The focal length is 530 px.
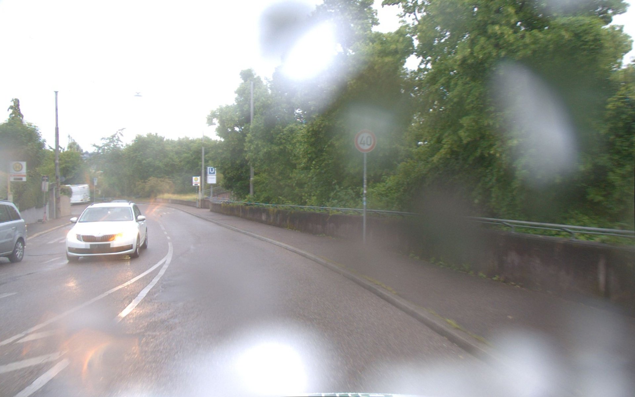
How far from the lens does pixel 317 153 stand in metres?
21.8

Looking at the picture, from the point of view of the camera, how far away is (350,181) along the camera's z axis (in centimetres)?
2044

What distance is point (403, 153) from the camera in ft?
65.1

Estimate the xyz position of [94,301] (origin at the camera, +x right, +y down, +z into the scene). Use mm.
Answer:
(-3607, 1602, 8452)

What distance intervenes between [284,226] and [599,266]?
17972 mm

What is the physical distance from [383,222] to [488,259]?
4862 mm

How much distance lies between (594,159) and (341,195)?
31.5 feet

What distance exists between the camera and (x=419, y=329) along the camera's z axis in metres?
6.45

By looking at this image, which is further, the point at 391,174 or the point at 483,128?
the point at 391,174

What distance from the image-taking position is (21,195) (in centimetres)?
2841

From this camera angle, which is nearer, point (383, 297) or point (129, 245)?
point (383, 297)

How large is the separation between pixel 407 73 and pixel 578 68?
5.18 m

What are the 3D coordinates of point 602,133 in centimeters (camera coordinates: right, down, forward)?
(509, -108, 973)

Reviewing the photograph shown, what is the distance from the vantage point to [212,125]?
130ft

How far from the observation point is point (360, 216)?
15666 mm

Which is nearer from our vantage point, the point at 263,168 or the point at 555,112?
the point at 555,112

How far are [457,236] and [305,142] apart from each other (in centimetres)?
1200

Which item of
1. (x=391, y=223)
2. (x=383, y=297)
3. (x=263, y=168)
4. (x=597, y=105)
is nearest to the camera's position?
(x=383, y=297)

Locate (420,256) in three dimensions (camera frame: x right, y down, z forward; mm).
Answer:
(2209, 1320, 12079)

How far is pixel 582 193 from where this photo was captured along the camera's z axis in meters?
10.9

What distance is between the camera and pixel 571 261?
7.31 m

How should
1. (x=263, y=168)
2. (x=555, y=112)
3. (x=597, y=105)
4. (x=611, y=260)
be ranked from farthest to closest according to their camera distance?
1. (x=263, y=168)
2. (x=597, y=105)
3. (x=555, y=112)
4. (x=611, y=260)

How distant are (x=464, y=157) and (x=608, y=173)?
11.7 feet
